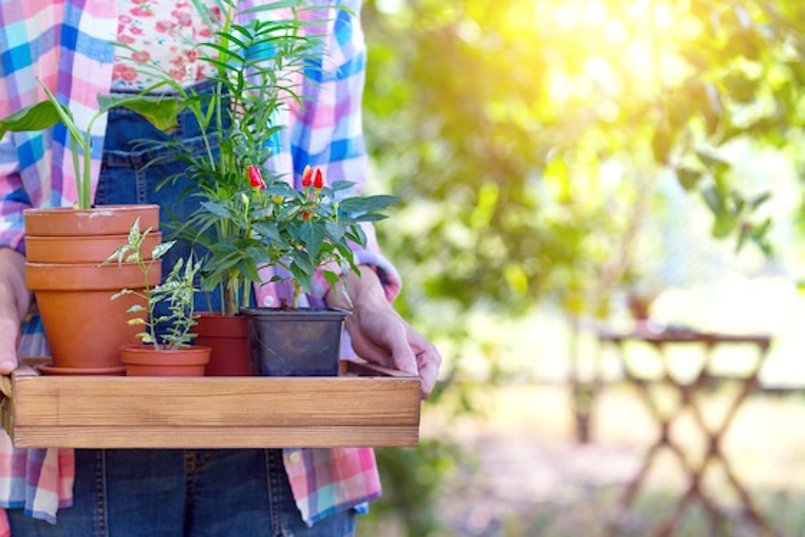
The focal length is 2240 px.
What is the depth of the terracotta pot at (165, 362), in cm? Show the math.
Opposite edges: (121, 360), (209, 360)
Actual size ≈ 8.2 cm
Size in the image = 209 - 121 = 88 px
Distance from the camera = focal length × actual size / size in the image = 2240 × 8.2 / 88 = 208.7 cm
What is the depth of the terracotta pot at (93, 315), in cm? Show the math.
Opposite edges: (26, 281), (160, 281)
Actual size ≈ 12.7 cm
Size in the image = 160 - 26 = 134 px
Distance from the camera = focal length × actual size / size in the image = 2240 × 12.7 / 134 = 212.3 cm
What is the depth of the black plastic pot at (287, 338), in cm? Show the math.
Opposite edges: (242, 314), (346, 314)
Actual size ≈ 9.9 cm
Size in the image = 346 - 242 = 104 px
Distance from the camera = focal length × actual size / size in the image = 2240 × 9.9 / 104 = 213.2 cm
